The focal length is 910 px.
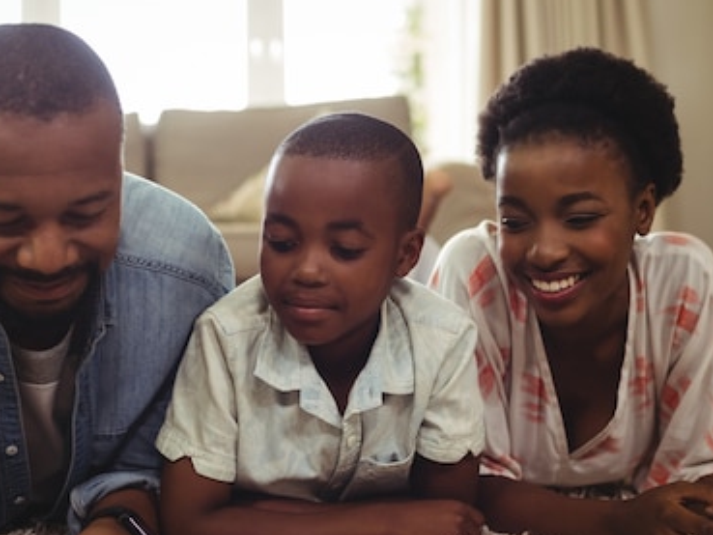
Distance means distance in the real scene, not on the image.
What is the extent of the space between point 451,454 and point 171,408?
33 cm

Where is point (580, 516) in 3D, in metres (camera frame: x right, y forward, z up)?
(0.25, 1.05, -0.28)

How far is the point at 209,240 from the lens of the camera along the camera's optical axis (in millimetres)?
1151

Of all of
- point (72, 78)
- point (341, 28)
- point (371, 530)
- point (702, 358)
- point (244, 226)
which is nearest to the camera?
point (72, 78)

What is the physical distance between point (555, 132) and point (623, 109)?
4.5 inches

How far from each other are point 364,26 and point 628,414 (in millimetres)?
3365

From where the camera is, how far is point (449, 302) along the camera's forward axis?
3.76 feet

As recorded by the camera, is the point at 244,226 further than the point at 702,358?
Yes

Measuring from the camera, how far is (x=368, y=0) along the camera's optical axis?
4301mm

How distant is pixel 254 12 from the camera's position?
161 inches

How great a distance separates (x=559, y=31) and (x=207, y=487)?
3.55 meters

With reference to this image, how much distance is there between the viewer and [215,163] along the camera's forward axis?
9.99 ft

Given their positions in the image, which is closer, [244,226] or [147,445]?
[147,445]

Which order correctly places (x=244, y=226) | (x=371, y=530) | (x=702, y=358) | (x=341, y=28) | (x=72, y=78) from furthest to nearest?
(x=341, y=28)
(x=244, y=226)
(x=702, y=358)
(x=371, y=530)
(x=72, y=78)

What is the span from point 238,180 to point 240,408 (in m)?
2.07

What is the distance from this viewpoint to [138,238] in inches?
41.8

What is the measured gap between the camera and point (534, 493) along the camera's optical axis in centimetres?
111

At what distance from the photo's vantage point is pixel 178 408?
101 centimetres

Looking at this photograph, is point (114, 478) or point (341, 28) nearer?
point (114, 478)

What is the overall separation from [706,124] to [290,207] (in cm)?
395

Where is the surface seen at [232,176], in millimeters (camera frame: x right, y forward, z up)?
(-413, 3034, 302)

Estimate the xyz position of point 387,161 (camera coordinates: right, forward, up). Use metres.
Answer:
(0.03, 1.05, 0.12)

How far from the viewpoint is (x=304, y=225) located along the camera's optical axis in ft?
3.30
